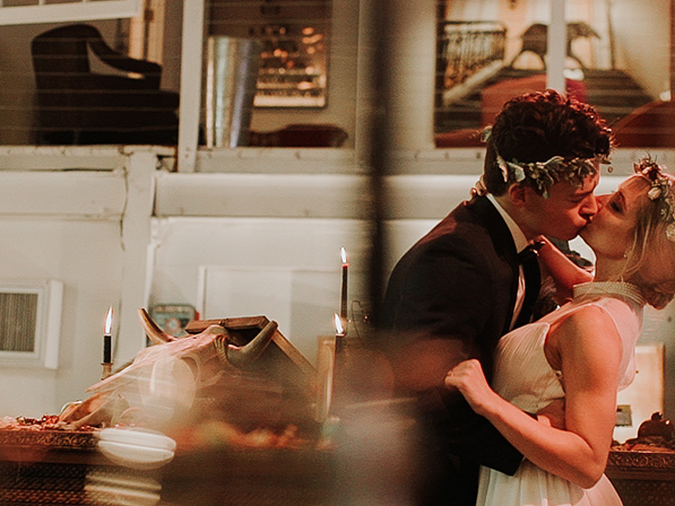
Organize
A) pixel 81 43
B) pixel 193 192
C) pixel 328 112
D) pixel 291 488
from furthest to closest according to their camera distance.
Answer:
pixel 328 112, pixel 81 43, pixel 193 192, pixel 291 488

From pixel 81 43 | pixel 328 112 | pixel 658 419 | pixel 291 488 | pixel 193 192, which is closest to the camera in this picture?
pixel 291 488

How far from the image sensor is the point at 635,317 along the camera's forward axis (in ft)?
5.78

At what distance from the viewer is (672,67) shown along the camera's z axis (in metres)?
6.61

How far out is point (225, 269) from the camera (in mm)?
6627

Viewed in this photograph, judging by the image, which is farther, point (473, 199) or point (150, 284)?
point (150, 284)

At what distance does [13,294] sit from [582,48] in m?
5.29

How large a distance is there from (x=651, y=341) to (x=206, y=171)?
299 cm

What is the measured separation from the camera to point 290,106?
9.35 m

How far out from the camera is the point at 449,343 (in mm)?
1366

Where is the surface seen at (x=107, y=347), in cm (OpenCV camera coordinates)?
(-60, 25, 267)

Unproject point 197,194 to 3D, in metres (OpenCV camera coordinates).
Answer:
(-0.86, -0.36, 6.18)

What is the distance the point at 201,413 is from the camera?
2371 millimetres

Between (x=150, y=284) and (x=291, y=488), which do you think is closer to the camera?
(x=291, y=488)

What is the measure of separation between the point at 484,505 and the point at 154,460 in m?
1.06

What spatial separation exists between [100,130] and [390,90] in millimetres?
6328

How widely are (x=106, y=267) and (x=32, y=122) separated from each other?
1426mm

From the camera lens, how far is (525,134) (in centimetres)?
163

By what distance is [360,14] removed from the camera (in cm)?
95

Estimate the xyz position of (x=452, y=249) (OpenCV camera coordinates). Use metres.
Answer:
(0.18, -0.01, 1.56)

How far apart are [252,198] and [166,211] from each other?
1.81 feet

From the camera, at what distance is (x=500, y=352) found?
171 centimetres

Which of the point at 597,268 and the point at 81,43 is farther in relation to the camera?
the point at 81,43
